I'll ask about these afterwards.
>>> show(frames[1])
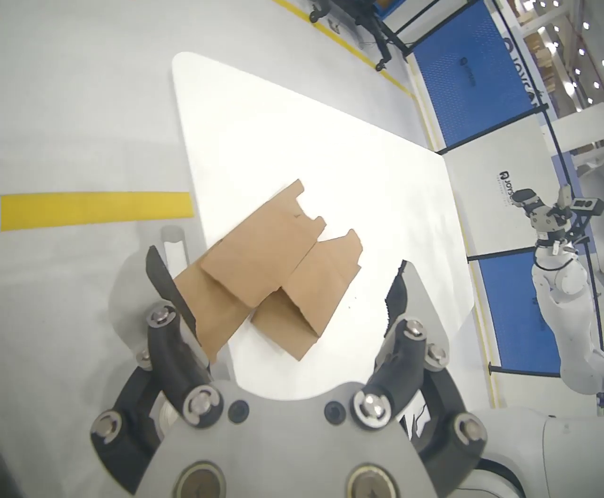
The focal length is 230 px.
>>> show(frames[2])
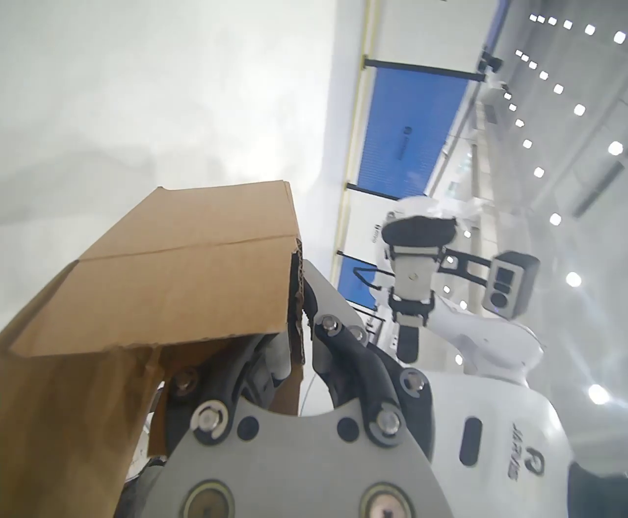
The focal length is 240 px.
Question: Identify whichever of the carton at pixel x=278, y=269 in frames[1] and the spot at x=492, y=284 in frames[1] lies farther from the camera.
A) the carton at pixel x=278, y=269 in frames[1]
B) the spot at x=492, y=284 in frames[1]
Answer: B) the spot at x=492, y=284 in frames[1]

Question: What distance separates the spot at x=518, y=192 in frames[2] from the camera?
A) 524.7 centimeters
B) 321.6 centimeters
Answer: A) 524.7 centimeters

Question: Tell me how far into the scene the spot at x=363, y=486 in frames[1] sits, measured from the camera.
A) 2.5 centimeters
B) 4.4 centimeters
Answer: B) 4.4 centimeters

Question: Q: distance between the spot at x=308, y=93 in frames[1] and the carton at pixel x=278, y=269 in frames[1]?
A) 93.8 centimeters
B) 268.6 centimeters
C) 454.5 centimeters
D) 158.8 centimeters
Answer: D) 158.8 centimeters

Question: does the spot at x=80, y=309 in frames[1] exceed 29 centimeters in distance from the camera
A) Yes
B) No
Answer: A) Yes

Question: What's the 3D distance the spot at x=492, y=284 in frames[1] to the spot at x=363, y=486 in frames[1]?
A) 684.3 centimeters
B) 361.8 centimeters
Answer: B) 361.8 centimeters

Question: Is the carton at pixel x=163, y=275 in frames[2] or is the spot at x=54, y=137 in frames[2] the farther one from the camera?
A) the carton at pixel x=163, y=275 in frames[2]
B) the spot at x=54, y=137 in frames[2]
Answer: B) the spot at x=54, y=137 in frames[2]

